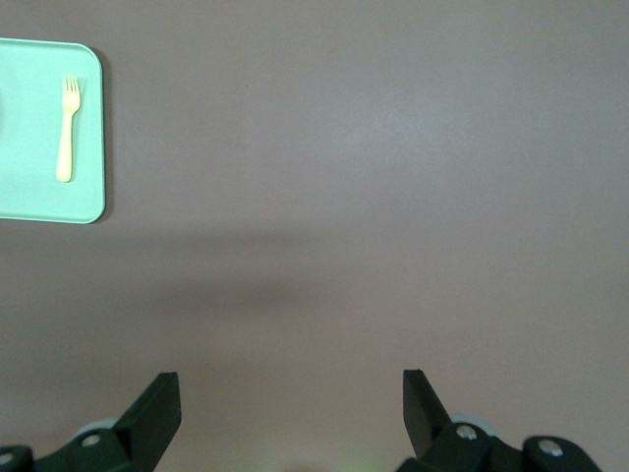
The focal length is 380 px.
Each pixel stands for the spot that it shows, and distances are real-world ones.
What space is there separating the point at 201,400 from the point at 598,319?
66.8cm

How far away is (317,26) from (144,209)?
1.246 feet

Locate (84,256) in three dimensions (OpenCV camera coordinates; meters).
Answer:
(-0.379, 0.030, 0.614)

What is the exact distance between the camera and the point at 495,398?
63.5cm

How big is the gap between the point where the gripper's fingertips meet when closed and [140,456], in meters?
0.065

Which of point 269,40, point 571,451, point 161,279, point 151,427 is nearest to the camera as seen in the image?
point 571,451

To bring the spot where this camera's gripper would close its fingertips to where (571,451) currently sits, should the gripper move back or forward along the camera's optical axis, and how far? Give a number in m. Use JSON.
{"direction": "back", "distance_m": 0.071}

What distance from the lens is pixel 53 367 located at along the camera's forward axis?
2.136 feet

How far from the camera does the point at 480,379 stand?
62.9 cm

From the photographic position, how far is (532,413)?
63.7cm

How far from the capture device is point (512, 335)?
614 mm

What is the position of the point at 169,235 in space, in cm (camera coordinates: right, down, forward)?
(-23.4, -0.3, 60.3)

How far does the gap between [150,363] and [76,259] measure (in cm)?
21.2

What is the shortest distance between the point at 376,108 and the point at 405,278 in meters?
0.264

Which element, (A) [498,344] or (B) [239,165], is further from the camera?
(A) [498,344]

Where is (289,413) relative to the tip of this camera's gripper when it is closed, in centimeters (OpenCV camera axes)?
(-3.7, 24.3, 48.8)

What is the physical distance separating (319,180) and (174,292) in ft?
0.979

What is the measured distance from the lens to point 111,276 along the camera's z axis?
618mm

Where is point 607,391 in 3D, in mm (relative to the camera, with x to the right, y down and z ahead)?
(483, 256, 626)

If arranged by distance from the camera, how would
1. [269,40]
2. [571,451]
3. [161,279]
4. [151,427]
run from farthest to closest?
[161,279], [269,40], [151,427], [571,451]

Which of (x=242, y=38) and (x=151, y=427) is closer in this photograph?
(x=151, y=427)

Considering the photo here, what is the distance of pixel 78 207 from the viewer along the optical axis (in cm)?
59.7

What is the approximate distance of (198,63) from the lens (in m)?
0.554

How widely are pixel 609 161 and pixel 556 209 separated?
100 mm

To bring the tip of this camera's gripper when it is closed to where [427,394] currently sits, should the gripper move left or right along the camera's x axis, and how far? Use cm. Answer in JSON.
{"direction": "right", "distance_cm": 4.7}

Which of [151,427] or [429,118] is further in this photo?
[429,118]

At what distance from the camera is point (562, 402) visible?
2.074ft
